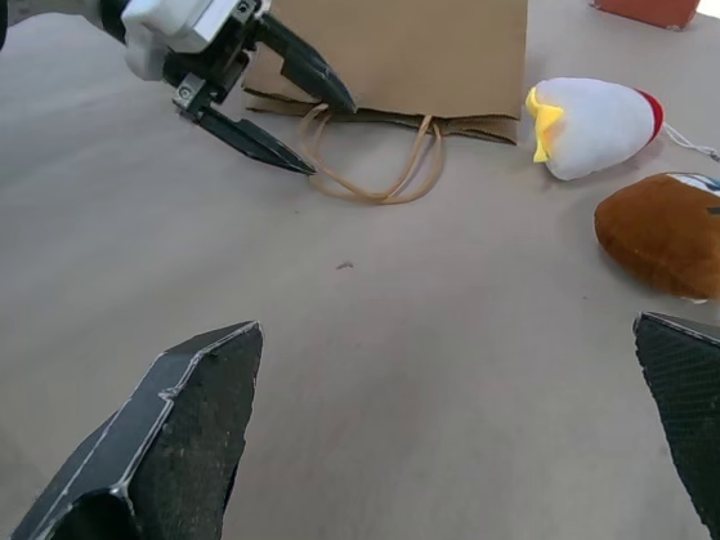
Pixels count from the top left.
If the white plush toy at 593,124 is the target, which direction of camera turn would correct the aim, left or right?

Right.

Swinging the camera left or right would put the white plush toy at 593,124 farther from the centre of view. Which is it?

Left.

